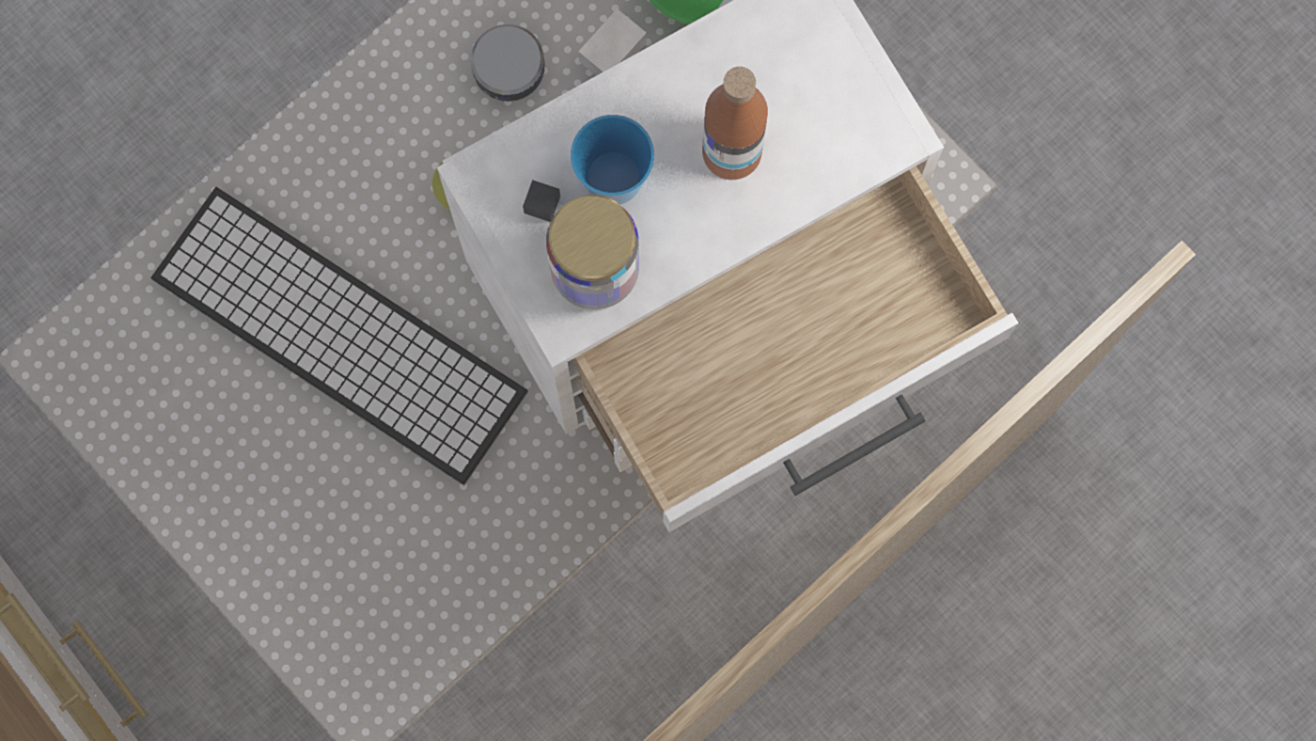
What's the camera depth reading for the jar at [593, 252]?

About 7.9 feet.

Quick one: depth of the cup at [612, 157]?

About 8.4 feet.

Range to the block at [612, 43]?

About 9.7 feet.

What's the range from the camera to the bottle at [734, 126]?

About 7.9 feet.

How much distance separates the camera from the spot at [43, 686]?

About 10.0 feet.

Estimate the distance between the camera and the spot at [734, 618].

About 11.5 feet.

The spot at [490, 391] — depth?

About 9.6 feet.

Depth reading at the spot at [645, 355]?

About 8.6 feet.

